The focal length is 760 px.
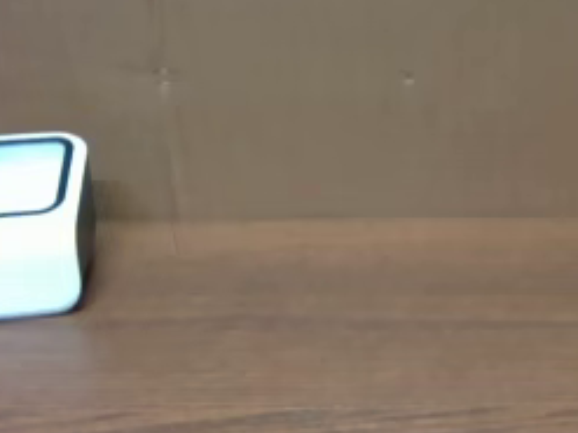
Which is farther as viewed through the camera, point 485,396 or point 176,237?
point 176,237

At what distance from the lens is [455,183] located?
633mm

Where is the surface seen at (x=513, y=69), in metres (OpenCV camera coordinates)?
(0.179, -0.118, 0.590)

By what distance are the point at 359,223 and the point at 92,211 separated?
211mm

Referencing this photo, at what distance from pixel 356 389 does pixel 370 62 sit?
0.28 meters

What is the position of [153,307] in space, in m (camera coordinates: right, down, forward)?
(-0.090, 0.062, 0.531)

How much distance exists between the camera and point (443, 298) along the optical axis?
1.687 feet

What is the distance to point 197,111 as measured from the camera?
2.073ft

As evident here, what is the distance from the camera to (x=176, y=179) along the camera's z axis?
65.8 cm

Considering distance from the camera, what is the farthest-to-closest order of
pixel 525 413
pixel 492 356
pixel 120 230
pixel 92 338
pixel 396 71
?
pixel 120 230
pixel 396 71
pixel 92 338
pixel 492 356
pixel 525 413

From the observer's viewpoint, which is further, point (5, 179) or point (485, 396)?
point (5, 179)

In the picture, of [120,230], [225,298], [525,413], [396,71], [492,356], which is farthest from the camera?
[120,230]

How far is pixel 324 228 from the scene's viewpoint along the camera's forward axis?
635 mm

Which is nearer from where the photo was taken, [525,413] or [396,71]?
[525,413]

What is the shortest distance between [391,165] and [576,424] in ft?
0.98

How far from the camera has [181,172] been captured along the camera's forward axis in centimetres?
65.5

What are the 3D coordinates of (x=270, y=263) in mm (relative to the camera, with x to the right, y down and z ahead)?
(-12, 35, 581)

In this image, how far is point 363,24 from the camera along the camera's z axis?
0.59m

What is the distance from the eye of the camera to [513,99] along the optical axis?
599 mm

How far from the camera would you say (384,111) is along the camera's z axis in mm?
614

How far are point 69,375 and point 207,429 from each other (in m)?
0.10

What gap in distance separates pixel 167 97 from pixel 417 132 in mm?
204

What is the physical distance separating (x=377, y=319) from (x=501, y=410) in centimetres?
11.6
